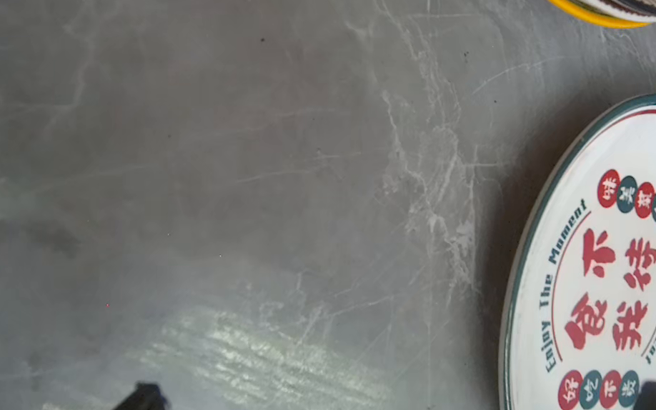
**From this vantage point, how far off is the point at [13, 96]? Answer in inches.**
5.3 in

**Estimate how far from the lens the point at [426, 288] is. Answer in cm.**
19.4 cm

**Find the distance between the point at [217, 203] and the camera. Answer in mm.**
158 mm

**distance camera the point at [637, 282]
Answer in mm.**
237 mm

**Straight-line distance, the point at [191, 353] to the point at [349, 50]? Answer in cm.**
10.4 cm

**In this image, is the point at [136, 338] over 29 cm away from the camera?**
nope

